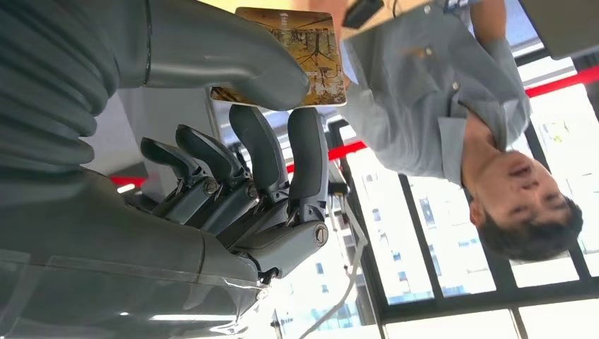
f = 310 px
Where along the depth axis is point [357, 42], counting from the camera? 27.3 inches
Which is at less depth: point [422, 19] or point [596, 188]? point [422, 19]
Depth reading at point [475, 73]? 25.7 inches
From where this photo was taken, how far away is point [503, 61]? 26.7 inches
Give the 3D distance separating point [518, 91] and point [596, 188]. 68.0 inches
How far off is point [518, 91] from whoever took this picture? 25.5 inches
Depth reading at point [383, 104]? 24.8 inches
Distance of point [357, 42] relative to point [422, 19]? 5.6 inches
